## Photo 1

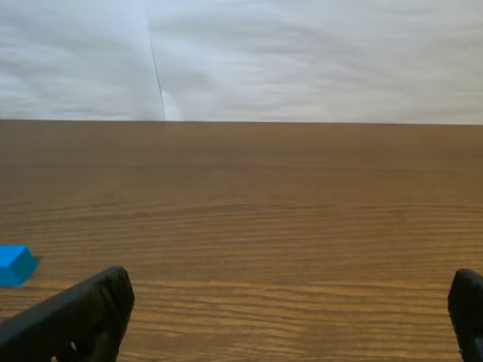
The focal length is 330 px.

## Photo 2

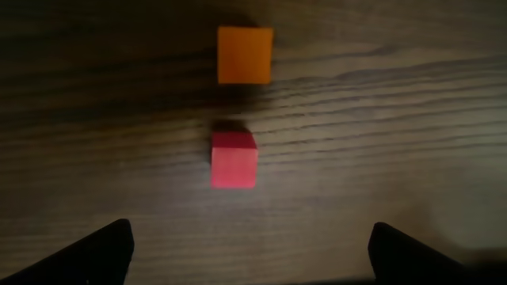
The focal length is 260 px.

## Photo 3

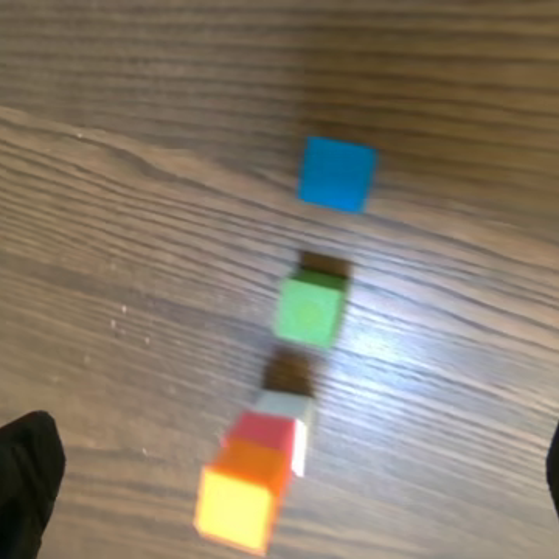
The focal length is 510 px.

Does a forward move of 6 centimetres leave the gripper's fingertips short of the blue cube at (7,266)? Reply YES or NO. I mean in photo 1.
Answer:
YES
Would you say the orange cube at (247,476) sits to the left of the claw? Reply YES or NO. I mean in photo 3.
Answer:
YES
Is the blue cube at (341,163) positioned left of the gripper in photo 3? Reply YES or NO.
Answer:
NO
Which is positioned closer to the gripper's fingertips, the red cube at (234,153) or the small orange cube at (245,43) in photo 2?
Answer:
red cube
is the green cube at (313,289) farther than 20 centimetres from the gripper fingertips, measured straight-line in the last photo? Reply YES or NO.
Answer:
NO
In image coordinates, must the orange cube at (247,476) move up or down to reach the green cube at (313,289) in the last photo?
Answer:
up
